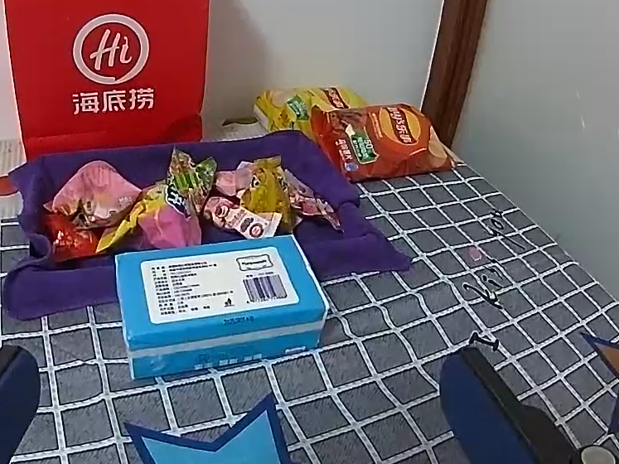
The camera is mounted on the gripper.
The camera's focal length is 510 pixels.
Does a rightward nudge carry the red paper bag at (103, 16) toward the centre or away from the centre of the image?
=> toward the centre
Someone facing the camera is told to glance toward the red paper bag at (103, 16). With 12 o'clock straight ahead, should they glance nearer 9 o'clock or 3 o'clock?
=> 3 o'clock
Which vertical rule-of-thirds line is the blue box at (214, 305) farther from: left or right?
=> right
